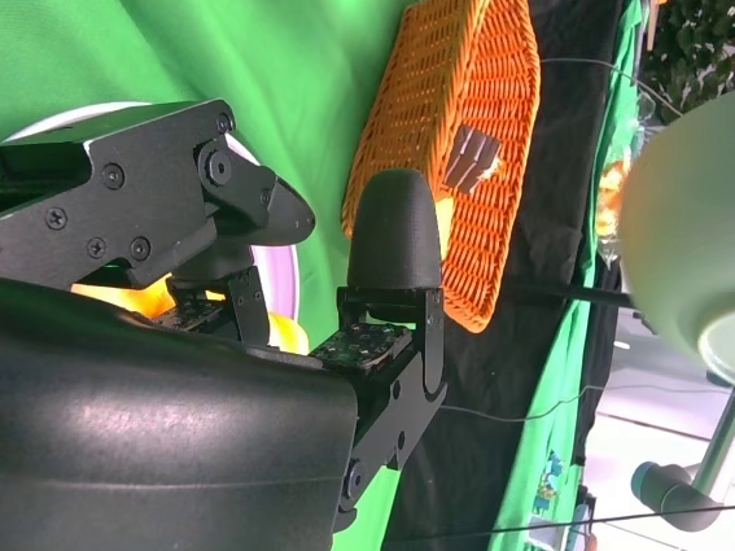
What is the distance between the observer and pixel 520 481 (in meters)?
0.801

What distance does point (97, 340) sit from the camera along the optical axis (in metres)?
0.067

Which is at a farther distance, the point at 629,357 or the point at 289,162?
the point at 629,357

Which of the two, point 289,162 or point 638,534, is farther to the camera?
point 638,534

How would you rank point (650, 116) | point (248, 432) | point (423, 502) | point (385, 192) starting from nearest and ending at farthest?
point (248, 432)
point (385, 192)
point (423, 502)
point (650, 116)

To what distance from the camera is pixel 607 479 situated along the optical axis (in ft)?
5.468

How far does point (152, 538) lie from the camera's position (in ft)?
0.225

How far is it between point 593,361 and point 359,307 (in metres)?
1.109

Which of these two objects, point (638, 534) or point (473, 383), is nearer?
point (473, 383)

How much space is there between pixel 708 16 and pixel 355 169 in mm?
4802

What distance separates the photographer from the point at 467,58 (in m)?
0.332

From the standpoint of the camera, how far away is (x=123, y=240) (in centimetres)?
9.5

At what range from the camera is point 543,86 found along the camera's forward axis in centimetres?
100.2

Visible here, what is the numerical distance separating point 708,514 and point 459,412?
76.4 cm

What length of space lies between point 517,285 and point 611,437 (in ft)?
3.555

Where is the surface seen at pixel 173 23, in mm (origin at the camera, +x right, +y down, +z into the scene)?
(-92, -119, 234)

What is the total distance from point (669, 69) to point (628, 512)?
362.2 centimetres

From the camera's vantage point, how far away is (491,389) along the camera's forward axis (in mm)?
880

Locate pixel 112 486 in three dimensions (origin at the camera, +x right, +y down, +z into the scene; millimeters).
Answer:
(-32, 27, 63)

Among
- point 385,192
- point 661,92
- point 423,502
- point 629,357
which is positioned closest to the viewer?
point 385,192

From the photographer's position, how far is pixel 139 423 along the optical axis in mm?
66

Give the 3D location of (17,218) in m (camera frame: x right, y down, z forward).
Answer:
(-0.054, -0.009, 0.077)

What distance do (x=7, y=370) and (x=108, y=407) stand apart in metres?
0.012
